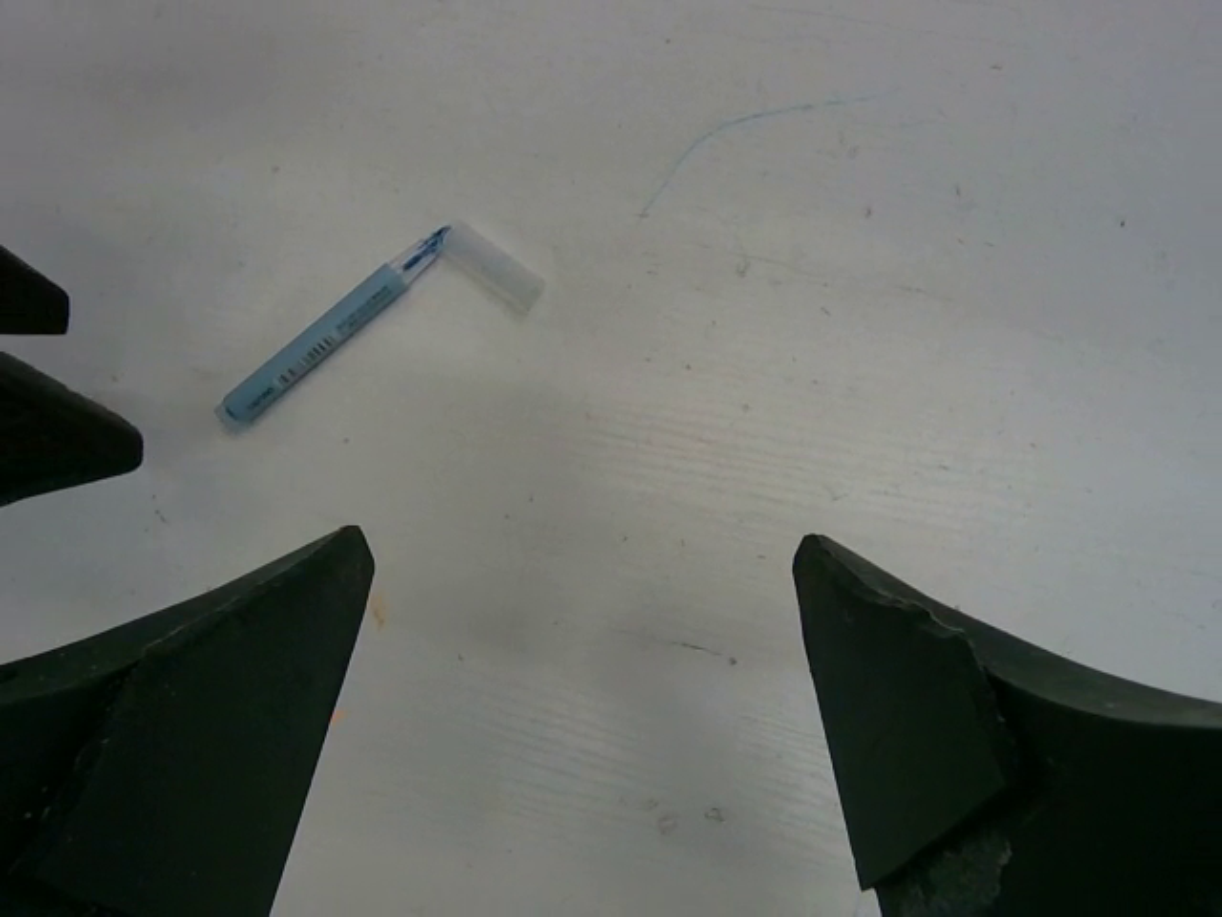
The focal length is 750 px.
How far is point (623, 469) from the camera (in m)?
0.252
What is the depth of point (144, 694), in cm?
7.9
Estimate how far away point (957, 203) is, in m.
0.251
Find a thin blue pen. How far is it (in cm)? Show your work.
Location: (270, 383)
Edge pixels: (223, 421), (448, 231)
Size in the image = √((448 - 223)² + (421 - 231)²) = 294 px
True size ≈ 10.7 cm
Distance from the camera = focal length · true size / size in the image = 750 · 10.7 / 294 = 27.3 cm
